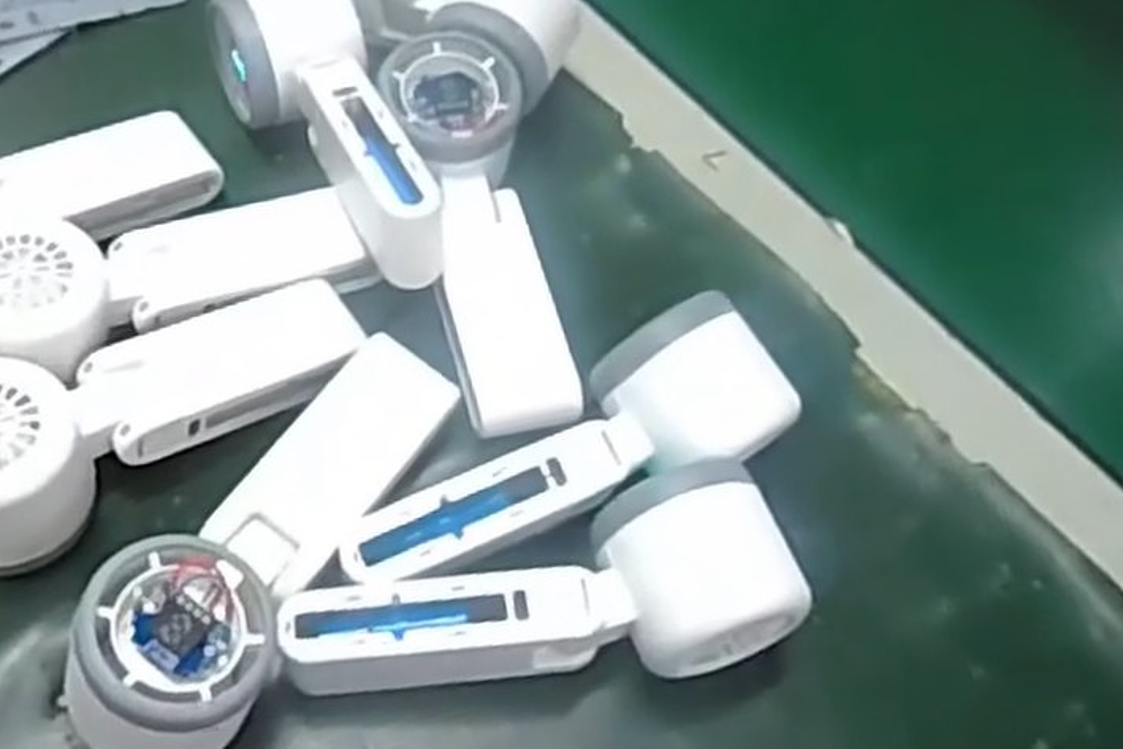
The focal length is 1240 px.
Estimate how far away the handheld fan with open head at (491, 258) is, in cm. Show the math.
Edge pixels: (434, 32), (541, 430)
Actual size ≈ 16.2 cm
Size in the image = √((541 − 434)² + (430 − 32)²) = 412 px
Distance = focal length × actual size ÷ size in the image = 1240 × 16.2 ÷ 412 = 48.8 cm
